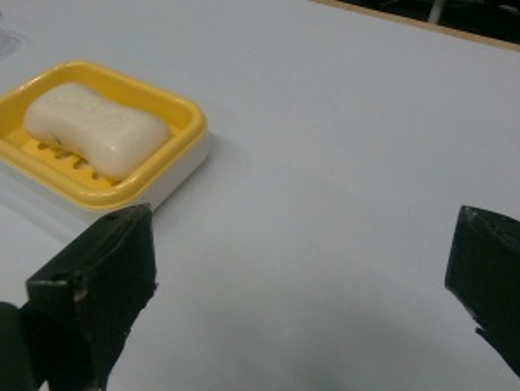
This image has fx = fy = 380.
Is the soap bar @ (77, 121) small enough across to fit a 5.3 cm opening? Format: JSON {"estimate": true}
Give me the depth of the soap bar @ (77, 121). [cm] A rough figure will do. Format: JSON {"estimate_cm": 22}
